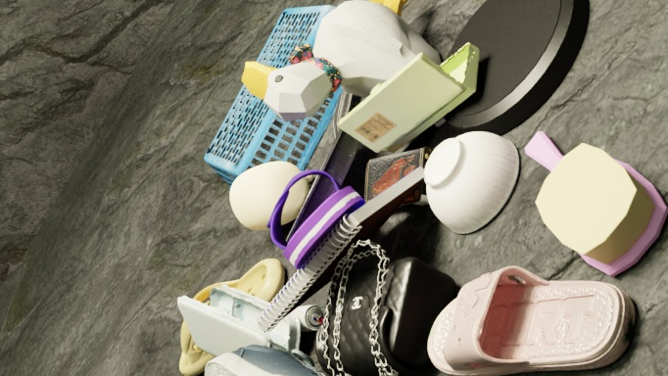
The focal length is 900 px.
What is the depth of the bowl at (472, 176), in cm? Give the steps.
Opposite edges: (468, 131), (468, 234)
Physical size across the view ≈ 11.3 cm
Size in the image = 234 − 131 = 103 px
Depth = focal length × physical size / size in the image = 900 × 11.3 / 103 = 98.7 cm
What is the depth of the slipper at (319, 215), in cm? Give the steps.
Opposite edges: (284, 256), (353, 188)
Physical size across the view ≈ 11.3 cm
Size in the image = √((353 − 284)² + (256 − 188)²) = 97 px
Depth = focal length × physical size / size in the image = 900 × 11.3 / 97 = 104.8 cm
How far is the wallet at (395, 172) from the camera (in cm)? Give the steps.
Opposite edges: (364, 194), (426, 195)
Physical size across the view ≈ 7.7 cm
Size in the image = √((426 − 364)² + (195 − 194)²) = 62 px
Depth = focal length × physical size / size in the image = 900 × 7.7 / 62 = 111.8 cm
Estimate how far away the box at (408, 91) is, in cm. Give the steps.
Opposite edges: (358, 141), (478, 49)
Physical size across the view ≈ 18.4 cm
Size in the image = √((478 − 358)² + (141 − 49)²) = 151 px
Depth = focal length × physical size / size in the image = 900 × 18.4 / 151 = 109.7 cm
